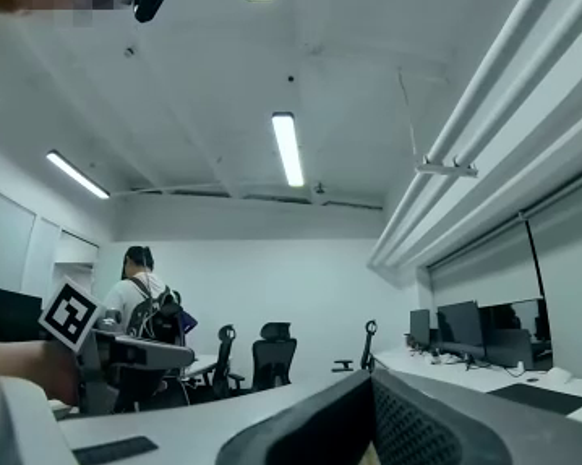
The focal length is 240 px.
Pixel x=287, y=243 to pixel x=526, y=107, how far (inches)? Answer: 145.9
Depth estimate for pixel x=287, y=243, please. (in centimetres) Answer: 420.3
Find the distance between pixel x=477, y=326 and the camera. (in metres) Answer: 1.138
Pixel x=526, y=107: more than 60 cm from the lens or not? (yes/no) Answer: Yes
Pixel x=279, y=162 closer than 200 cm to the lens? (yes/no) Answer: No
